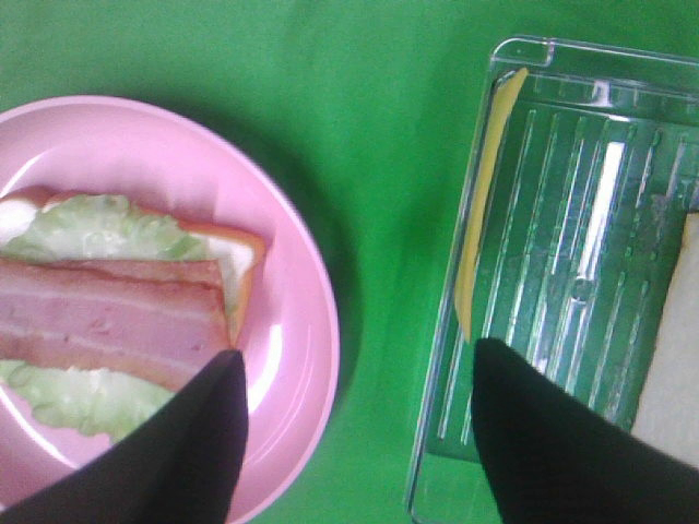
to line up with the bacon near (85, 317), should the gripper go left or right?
left
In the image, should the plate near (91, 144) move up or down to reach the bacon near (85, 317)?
down
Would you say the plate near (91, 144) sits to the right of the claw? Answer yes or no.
no
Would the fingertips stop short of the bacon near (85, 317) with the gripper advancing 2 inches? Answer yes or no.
yes
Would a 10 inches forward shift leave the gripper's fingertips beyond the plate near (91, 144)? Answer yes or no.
yes
